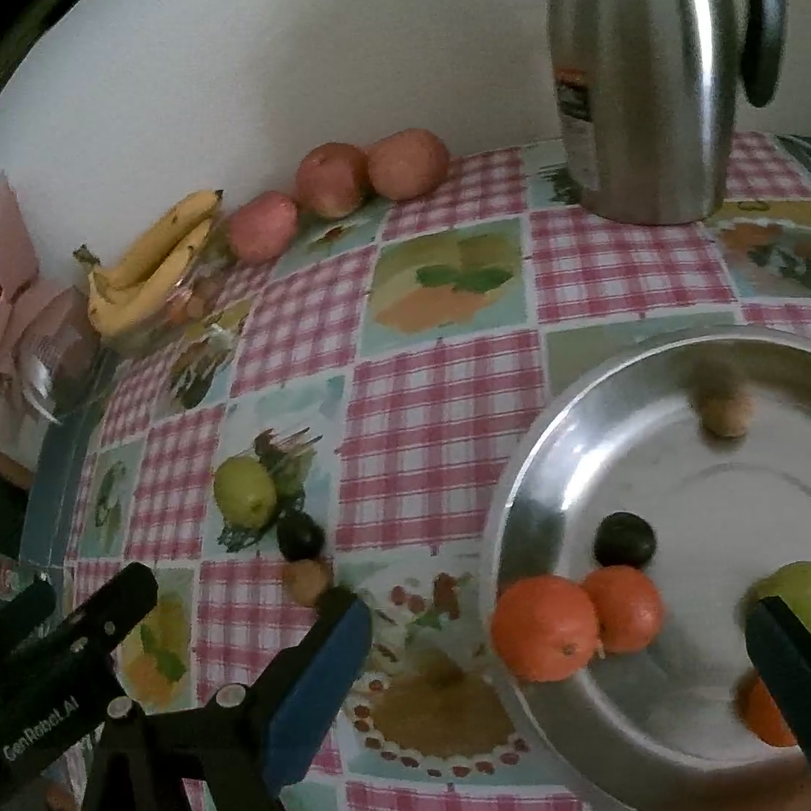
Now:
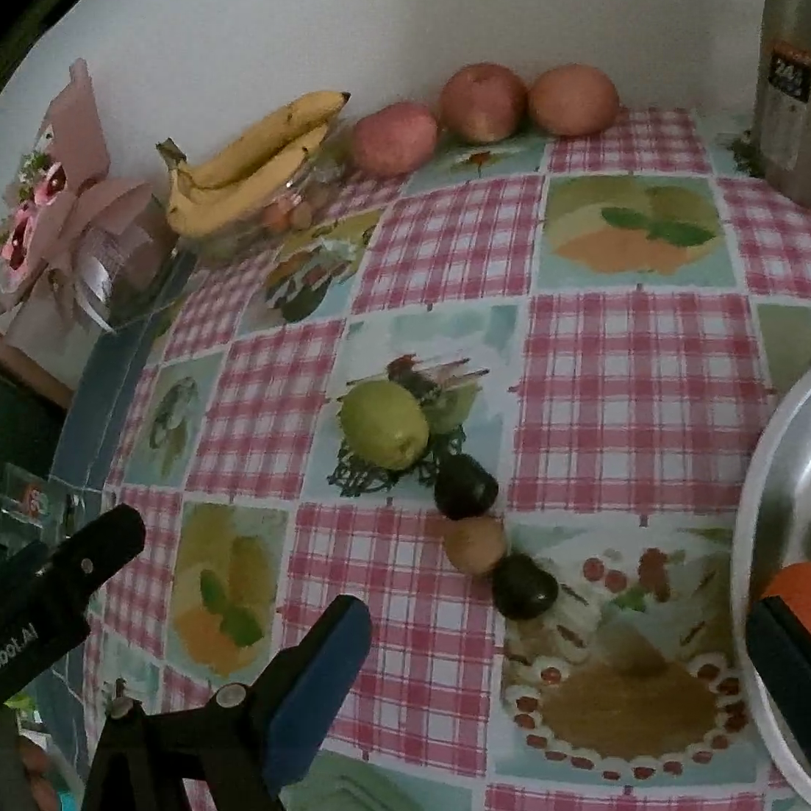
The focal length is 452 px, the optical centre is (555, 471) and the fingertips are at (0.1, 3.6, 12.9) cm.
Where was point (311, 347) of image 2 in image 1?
[203, 430]
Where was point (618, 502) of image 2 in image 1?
[415, 537]
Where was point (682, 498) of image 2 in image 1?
[466, 528]
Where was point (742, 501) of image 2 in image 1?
[486, 528]
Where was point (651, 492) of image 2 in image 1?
[440, 526]
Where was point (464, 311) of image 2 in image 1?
[306, 386]
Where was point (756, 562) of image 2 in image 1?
[504, 583]
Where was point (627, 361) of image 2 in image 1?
[425, 411]
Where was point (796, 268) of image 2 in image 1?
[593, 288]
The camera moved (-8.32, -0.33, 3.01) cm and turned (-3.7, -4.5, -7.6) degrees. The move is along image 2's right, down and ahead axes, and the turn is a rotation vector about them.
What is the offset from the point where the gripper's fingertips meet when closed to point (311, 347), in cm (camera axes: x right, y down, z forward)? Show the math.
Same point in image 1: (203, 430)
Lens distortion: too large to triangulate
Depth: about 25.7 cm
Right of the camera: about -16.0 cm
Down from the camera: about -8.2 cm
Offset = (right, down, depth) - fingertips = (-16.0, -8.2, 25.7) - (0.1, 3.6, 12.9) = (-16.1, -11.8, 12.8) cm
Between the fingers? no
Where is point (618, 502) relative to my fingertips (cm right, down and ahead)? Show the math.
Same point in image 1: (415, 537)
Lens distortion: small
Without the rotation = (415, 537) rotated by (3.7, 4.5, 7.6) degrees = (448, 490)
Shift in x = 448 - 618 = -170 px
Pixels from centre = 448 - 555 = -107 px
Depth = (focal length * move right - pixels from centre * move ahead) / shift = (452 * (-8.32) - (-107) * 3.01) / (-170) = (-3760.64 - (-322.07)) / (-170) = -3438.57 / (-170) = 20.2 cm
Right of the camera = (x - centre x) * depth / focal length = (618 - 555) * 20.2 / 452 = 2.8 cm
Down from the camera = (y - centre y) * depth / focal length = (502 - 471) * 20.2 / 452 = 1.4 cm
Offset = (right, down, depth) - fingertips = (2.8, 1.4, 20.2) - (0.1, 3.6, 12.9) = (2.7, -2.2, 7.3) cm
Between the fingers? no
